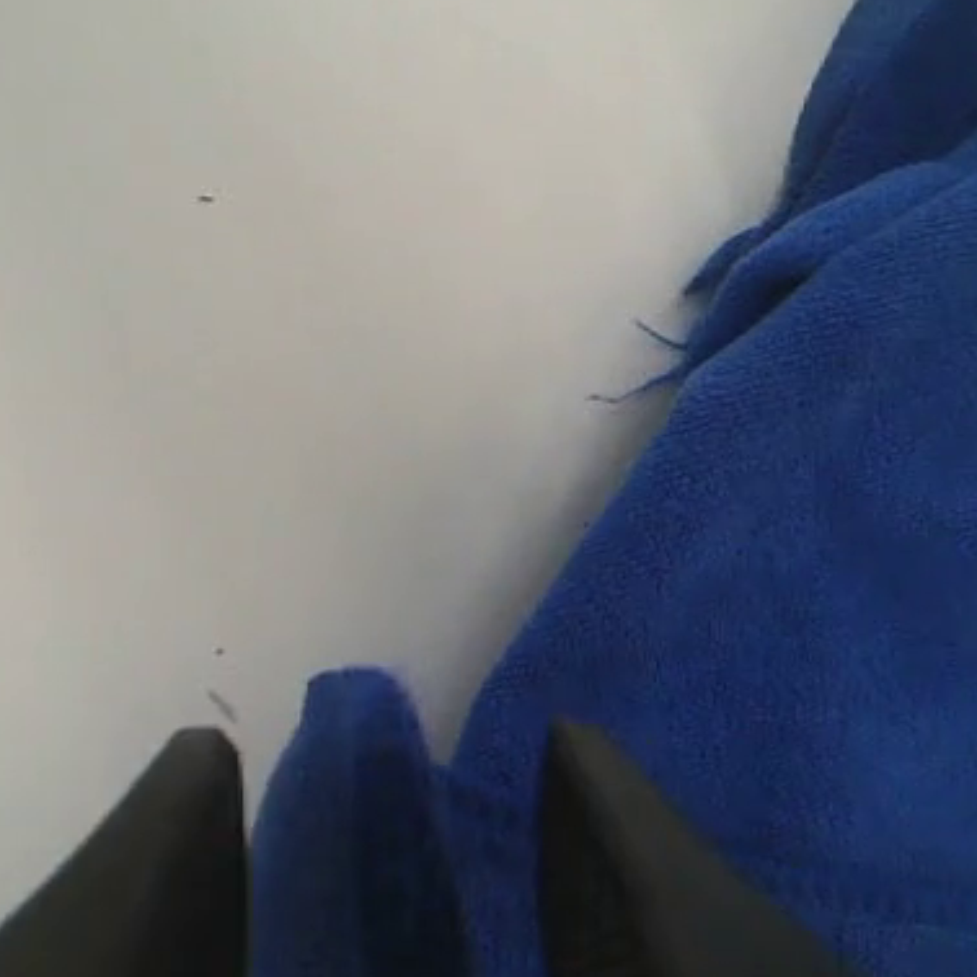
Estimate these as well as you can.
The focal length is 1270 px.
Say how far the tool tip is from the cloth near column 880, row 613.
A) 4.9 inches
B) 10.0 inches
A
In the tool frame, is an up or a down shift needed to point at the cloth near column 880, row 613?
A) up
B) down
B
